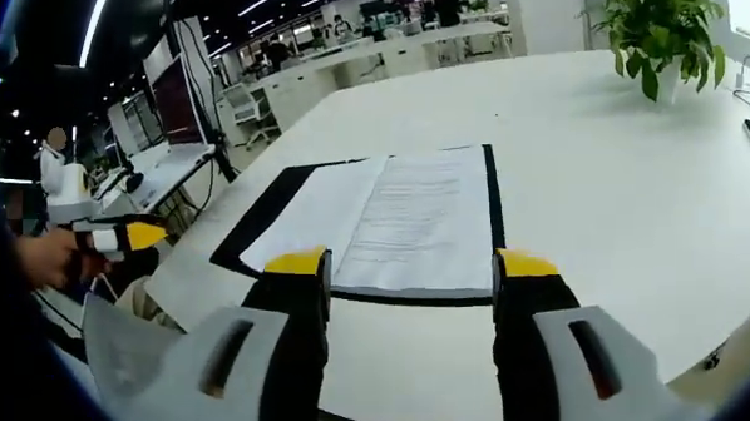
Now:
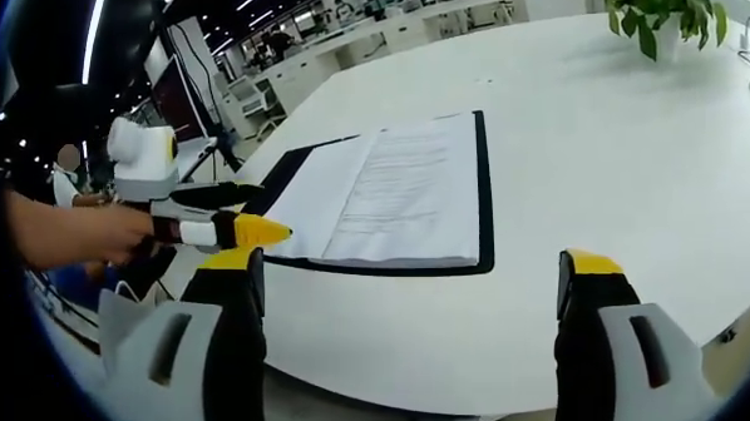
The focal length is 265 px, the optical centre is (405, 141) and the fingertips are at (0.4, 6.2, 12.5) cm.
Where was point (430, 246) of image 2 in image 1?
[446, 277]
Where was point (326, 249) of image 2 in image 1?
[336, 276]
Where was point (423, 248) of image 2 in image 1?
[439, 279]
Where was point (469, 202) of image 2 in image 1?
[483, 235]
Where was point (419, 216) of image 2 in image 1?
[433, 246]
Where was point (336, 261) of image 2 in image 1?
[348, 288]
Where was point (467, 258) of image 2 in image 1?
[480, 290]
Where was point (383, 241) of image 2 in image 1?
[397, 270]
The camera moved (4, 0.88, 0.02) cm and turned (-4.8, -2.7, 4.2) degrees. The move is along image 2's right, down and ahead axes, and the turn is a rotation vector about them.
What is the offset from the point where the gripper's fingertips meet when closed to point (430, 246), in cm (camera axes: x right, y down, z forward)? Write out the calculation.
Match in image 1: (446, 277)
Lens distortion: too large to triangulate
Estimated depth ≈ 25.8 cm
Right of the camera ≈ 2.6 cm
Down from the camera ≈ 10.9 cm
Offset = (right, down, depth) - fingertips = (2.6, 10.9, 25.8) - (0.4, 6.2, 12.5) = (2.2, 4.7, 13.3) cm
Would closing now pinch that exact spot? no
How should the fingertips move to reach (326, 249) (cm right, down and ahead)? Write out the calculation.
Match in image 1: (336, 276)
Lens distortion: significant, but it mostly cancels in the depth
With the camera's turn undone = (336, 276) rotated by (4.8, 2.7, -4.2) degrees = (360, 252)
Parallax in x = 360 - 326 = 34 px
Pixels from centre = 360 - 405 = -45 px
Depth = (focal length * move right - pixels from centre * move ahead) / parallax = (265 * 4 - (-45) * 0.02) / 34 = (1060 - (-0.9)) / 34 = 1060.9 / 34 = 31.2 cm
Right of the camera ≈ -10.2 cm
Down from the camera ≈ 14.1 cm
Offset = (right, down, depth) - fingertips = (-10.2, 14.1, 31.2) - (0.4, 6.2, 12.5) = (-10.6, 7.9, 18.7) cm
Would closing now pinch that exact spot? no
